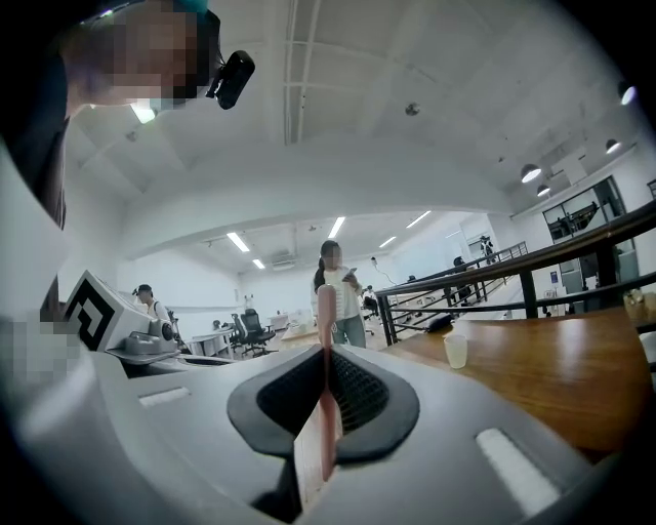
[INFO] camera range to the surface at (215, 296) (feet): 14
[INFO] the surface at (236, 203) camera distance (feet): 5
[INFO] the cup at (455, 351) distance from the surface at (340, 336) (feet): 4
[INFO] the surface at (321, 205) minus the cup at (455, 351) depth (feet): 5
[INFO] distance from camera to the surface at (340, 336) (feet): 4
